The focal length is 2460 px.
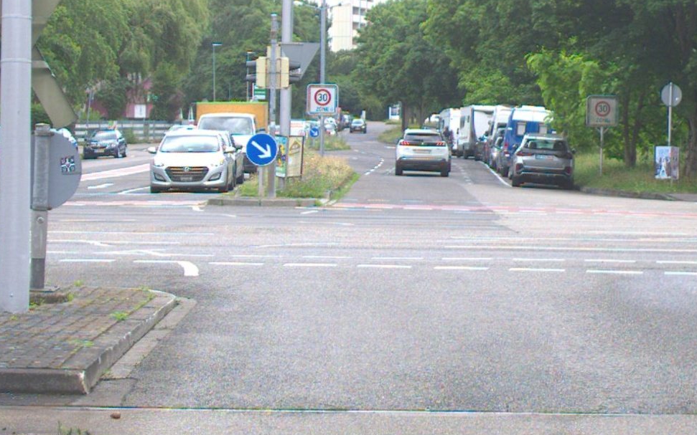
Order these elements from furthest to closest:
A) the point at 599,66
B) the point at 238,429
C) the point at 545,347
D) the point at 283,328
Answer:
the point at 599,66
the point at 283,328
the point at 545,347
the point at 238,429

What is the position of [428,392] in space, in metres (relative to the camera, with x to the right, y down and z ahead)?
(0.45, 0.99, 14.00)

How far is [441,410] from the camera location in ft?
44.2

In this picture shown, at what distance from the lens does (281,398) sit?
44.8 feet

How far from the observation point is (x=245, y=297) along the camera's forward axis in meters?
19.5

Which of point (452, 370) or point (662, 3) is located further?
point (662, 3)

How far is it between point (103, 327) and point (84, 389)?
8.96 ft

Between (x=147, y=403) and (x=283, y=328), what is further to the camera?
(x=283, y=328)

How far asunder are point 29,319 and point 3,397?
128 inches

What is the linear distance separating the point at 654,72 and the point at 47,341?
57.8 meters

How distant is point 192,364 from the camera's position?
1508 centimetres

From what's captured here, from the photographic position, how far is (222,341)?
53.5 ft

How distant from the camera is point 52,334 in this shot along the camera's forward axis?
1589 cm

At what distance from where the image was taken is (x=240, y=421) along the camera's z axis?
41.9 feet

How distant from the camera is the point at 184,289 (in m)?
20.3

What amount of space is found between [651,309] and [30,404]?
6.48 meters

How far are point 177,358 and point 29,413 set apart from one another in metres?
2.30

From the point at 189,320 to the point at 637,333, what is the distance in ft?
10.6

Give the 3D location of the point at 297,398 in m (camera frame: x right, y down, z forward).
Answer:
(-0.29, 1.00, 13.71)

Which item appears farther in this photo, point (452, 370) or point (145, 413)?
point (452, 370)

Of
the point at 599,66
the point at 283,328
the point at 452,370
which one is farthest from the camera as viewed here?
the point at 599,66

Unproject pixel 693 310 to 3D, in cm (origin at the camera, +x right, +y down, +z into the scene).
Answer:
(258, 69, 1844)

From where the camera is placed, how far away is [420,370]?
48.5 ft
